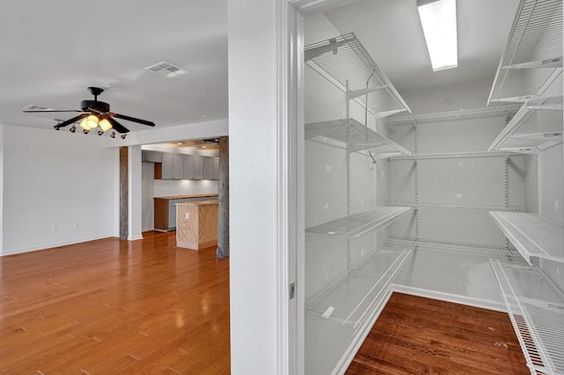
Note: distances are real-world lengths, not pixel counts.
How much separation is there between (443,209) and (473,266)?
80cm

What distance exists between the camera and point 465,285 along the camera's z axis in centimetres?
328

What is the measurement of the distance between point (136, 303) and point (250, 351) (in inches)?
98.7

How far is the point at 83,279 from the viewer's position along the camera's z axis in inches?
156

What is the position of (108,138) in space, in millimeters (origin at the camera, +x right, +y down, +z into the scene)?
(-3927, -1116, 6768)

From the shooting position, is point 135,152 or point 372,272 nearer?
point 372,272

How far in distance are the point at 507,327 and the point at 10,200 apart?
7.36m

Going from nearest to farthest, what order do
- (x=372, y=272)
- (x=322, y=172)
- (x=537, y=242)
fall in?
(x=537, y=242) → (x=322, y=172) → (x=372, y=272)

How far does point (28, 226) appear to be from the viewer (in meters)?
5.51

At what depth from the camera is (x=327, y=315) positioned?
1.49 m

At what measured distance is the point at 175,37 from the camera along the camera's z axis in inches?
92.4

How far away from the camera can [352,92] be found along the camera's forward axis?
222 cm

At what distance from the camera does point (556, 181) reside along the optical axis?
1909 millimetres

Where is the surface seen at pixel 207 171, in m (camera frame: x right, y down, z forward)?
(-2.23, -0.47, 8.92)

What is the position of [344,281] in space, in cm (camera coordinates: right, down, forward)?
(43, 66, 209)

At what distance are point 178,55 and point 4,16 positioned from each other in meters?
1.16

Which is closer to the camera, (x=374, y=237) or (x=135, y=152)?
(x=374, y=237)

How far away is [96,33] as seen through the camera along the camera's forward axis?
2252 millimetres

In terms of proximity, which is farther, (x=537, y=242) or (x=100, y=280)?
(x=100, y=280)

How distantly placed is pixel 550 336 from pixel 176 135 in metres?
5.94

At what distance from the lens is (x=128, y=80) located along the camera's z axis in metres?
3.31

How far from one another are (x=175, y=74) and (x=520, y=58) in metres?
3.22

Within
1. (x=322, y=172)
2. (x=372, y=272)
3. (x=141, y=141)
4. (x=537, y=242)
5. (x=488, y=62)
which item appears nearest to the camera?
(x=537, y=242)
